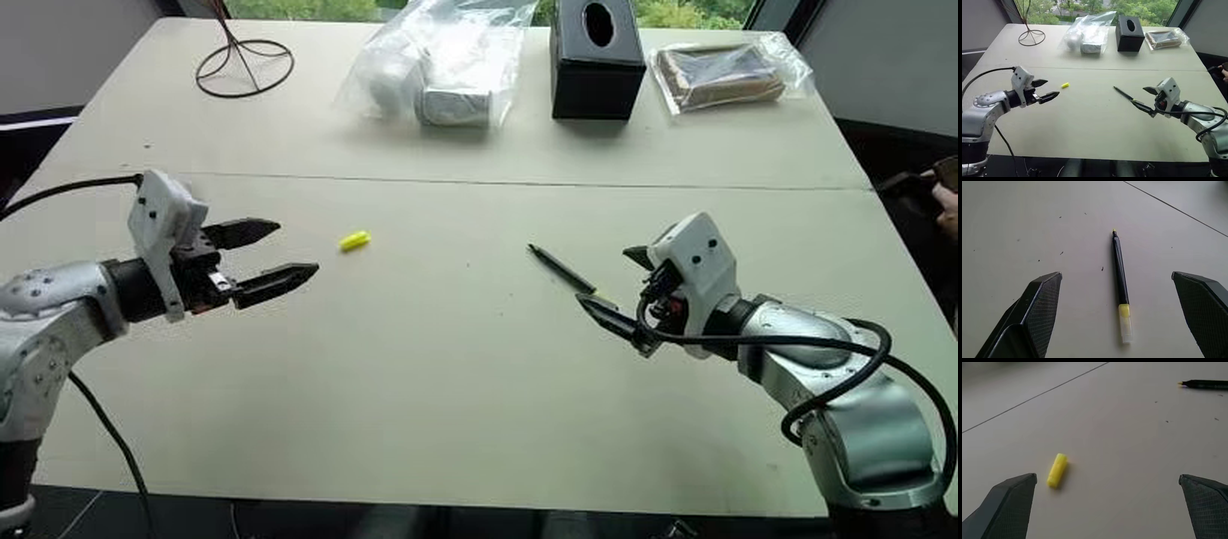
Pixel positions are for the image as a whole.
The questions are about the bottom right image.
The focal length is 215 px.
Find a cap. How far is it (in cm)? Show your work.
Location: (1057, 469)
Edge pixels: (1050, 486), (1064, 454)
Span in the image = sqrt((1064 - 1050)**2 + (486 - 454)**2) = 35 px
Physical span ~ 3.4 cm
Depth = focal length * physical span / span in the image = 215 * 3.4 / 35 = 20.9 cm
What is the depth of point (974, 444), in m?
0.227
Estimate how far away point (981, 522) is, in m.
0.060
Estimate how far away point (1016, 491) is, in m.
0.077
